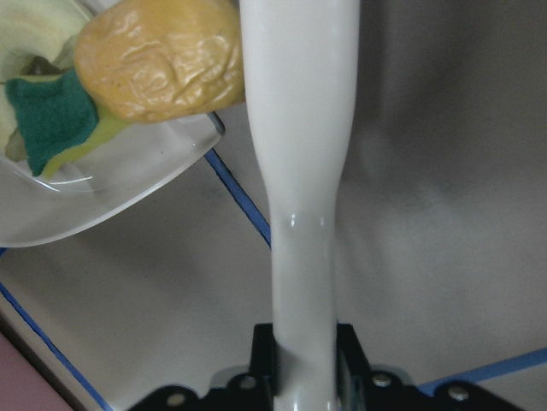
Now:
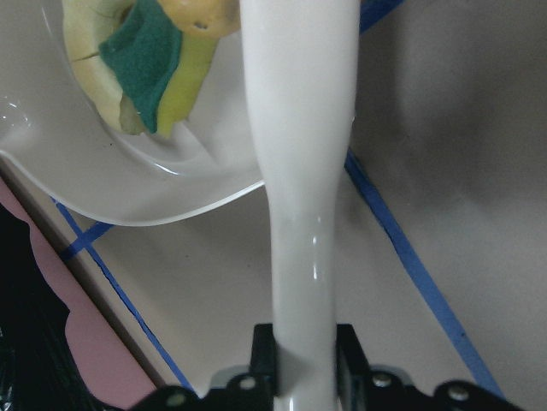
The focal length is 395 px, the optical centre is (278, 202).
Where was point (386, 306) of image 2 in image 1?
[272, 304]
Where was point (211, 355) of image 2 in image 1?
[120, 368]
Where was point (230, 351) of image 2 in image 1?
[138, 362]
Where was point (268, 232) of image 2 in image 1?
[160, 243]
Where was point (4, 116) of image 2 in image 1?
out of view
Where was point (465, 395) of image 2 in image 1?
on the gripper
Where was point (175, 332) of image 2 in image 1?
[83, 349]
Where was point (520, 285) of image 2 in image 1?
[377, 275]
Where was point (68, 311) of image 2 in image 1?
out of view
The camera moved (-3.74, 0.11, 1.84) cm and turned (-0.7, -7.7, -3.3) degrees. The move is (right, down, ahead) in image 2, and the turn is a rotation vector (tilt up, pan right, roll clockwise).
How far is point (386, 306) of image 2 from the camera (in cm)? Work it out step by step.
Match in image 1: (272, 304)
Lens distortion: small
Without the rotation = (272, 304) rotated by (0.7, 7.7, 3.3) degrees = (319, 300)
Disparity in x = 319 - 386 = -67 px
Pixels from centre = 319 - 278 = 41 px
Depth = (focal length * move right - pixels from centre * move ahead) / disparity = (395 * (-3.74) - 41 * 1.84) / (-67) = (-1477.3 - 75.44) / (-67) = -1552.74 / (-67) = 23.2 cm
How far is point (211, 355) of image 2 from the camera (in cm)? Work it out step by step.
Match in image 1: (120, 368)
Lens distortion: small
Without the rotation = (120, 368) rotated by (0.7, 7.7, 3.3) degrees = (171, 348)
Disparity in x = 171 - 211 = -40 px
Pixels from centre = 171 - 278 = -107 px
Depth = (focal length * move right - pixels from centre * move ahead) / disparity = (395 * (-3.74) - (-107) * 1.84) / (-40) = (-1477.3 - (-196.88)) / (-40) = -1280.42 / (-40) = 32.0 cm
